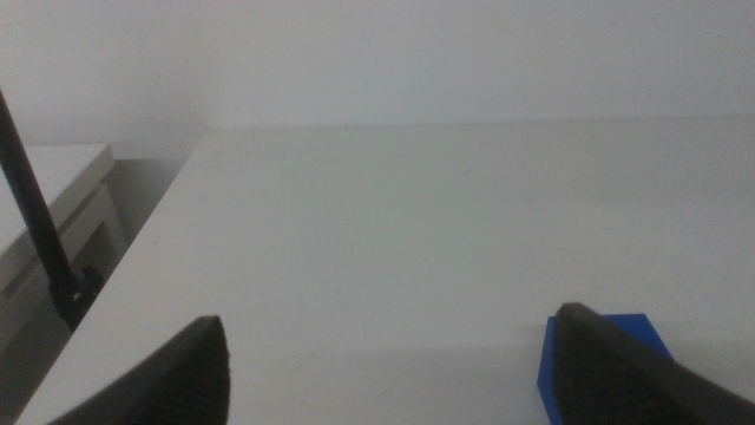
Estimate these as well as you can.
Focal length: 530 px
Can you confirm the dark rod seen at 35,224 lies to the right of the end effector? Answer yes or no.
Answer: no
tool tip to the blue cube seen at 601,357, distance please
Use centimeters.
Answer: roughly 4.3 centimeters
How far is the dark rod seen at 35,224 in front of your fingers, counting only the direction they point, in centimeters?
Answer: roughly 27.8 centimeters
